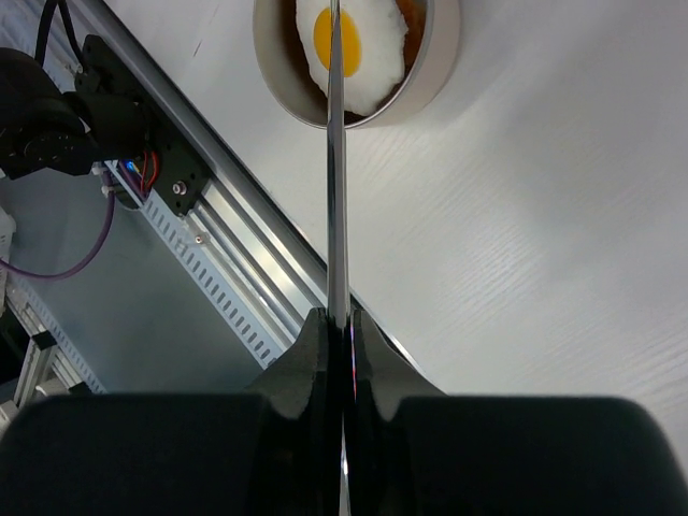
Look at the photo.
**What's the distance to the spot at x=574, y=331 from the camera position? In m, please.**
0.276

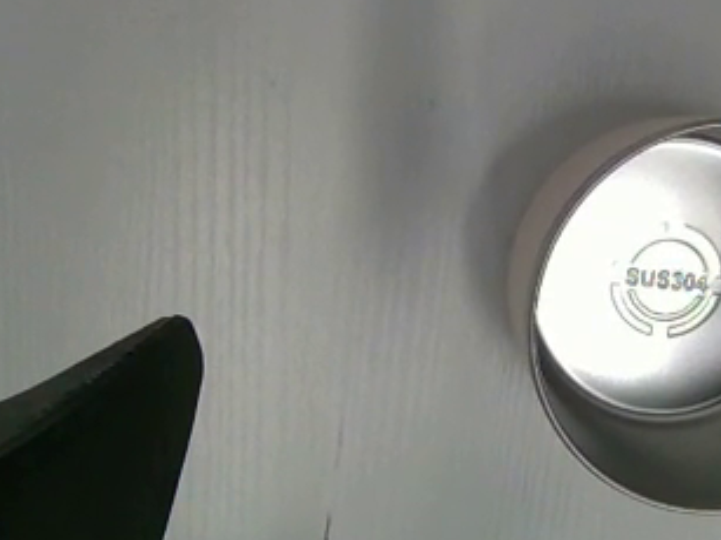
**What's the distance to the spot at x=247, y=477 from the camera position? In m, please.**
0.328

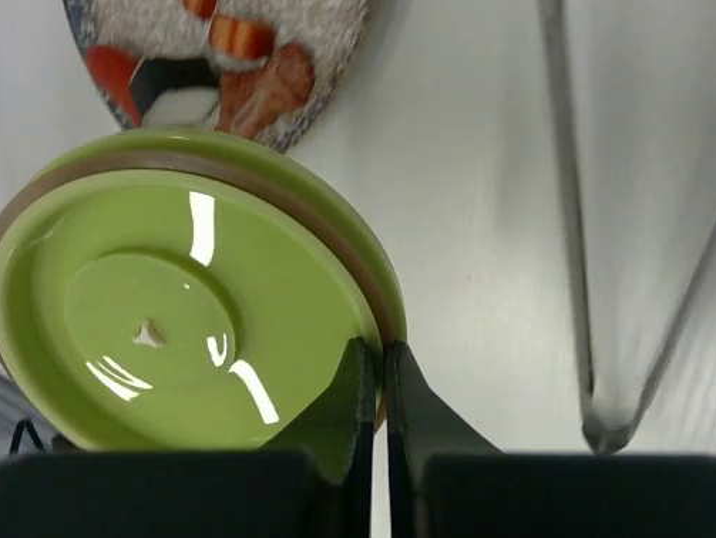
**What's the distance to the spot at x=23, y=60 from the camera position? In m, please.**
0.488

